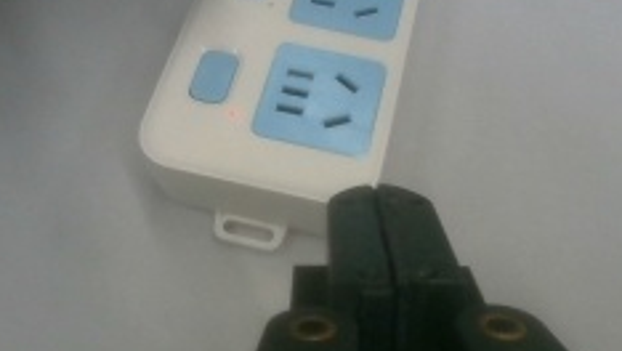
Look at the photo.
Let me know the depth of the point at (168, 320). Use inches. Reply in plain English.

Close to 6.7 inches.

I wonder if the point at (365, 243) is further away from the camera than the point at (285, 269). Return a boolean.

false

Estimate the distance that separates the point at (285, 269) and the point at (365, 243). Use inches. Reply in plain English.

That's roughly 3.5 inches.

What distance separates the point at (59, 107) from the camera? Use inches. Reply in plain English.

That's 7.9 inches.

What distance is the point at (469, 344) from the camera at? Use inches. Reply in plain English.

About 2.7 inches.

